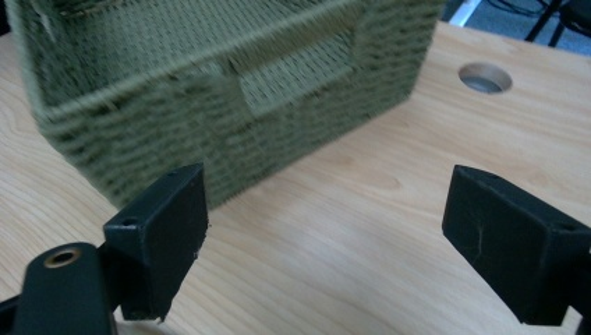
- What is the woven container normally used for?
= Storing or carrying things
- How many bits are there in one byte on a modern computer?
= Eight bits
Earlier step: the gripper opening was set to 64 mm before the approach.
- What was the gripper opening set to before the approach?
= It was set to 64 mm.
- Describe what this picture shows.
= A green woven basket sits on a light wooden surface with a round hole in it, and black gripper fingers reach in from both sides.
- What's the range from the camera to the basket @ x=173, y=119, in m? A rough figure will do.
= 0.15
